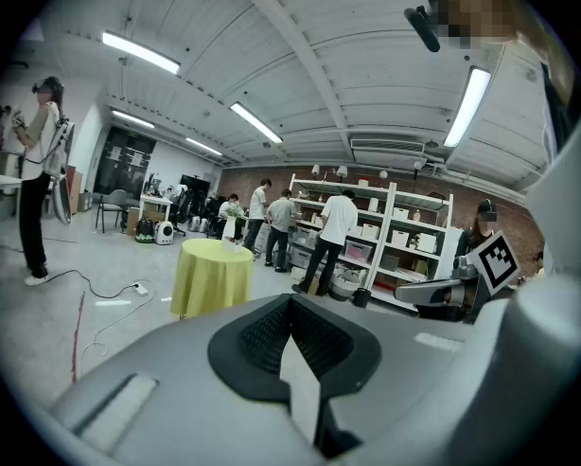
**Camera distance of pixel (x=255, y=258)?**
~2.98 m.

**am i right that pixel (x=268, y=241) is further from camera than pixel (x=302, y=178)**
No.

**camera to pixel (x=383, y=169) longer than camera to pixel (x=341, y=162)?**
No.

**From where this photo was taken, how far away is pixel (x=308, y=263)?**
~2.60 m.

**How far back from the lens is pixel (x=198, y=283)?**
~0.69 m.

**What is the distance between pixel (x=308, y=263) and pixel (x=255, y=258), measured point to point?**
~1.15 m.

